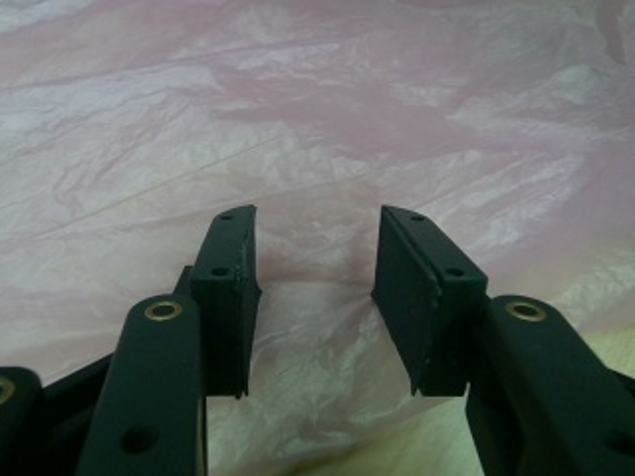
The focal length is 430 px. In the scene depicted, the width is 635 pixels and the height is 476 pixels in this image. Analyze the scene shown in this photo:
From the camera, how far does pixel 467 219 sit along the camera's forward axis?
0.12 meters

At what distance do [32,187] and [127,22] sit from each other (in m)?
0.07

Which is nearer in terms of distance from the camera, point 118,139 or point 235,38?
point 118,139

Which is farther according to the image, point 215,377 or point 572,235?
point 572,235

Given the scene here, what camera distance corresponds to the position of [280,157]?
0.428ft

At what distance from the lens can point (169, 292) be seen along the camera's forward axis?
107 mm

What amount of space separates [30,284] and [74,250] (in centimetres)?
1.4

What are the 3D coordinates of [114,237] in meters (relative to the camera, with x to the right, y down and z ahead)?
(-0.056, 0.000, 0.115)

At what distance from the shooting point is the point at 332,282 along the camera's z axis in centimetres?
10.5

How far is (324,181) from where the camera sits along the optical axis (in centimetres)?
12.7

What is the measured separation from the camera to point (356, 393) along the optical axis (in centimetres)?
10.1

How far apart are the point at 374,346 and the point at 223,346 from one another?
35 millimetres

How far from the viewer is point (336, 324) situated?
0.10 m

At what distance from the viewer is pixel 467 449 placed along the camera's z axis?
97mm

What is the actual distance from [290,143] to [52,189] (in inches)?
2.84

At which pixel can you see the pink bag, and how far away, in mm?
[260,129], 135 mm

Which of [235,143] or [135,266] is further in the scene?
[235,143]

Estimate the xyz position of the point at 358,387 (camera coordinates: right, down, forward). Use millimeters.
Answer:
(9, 35, 102)
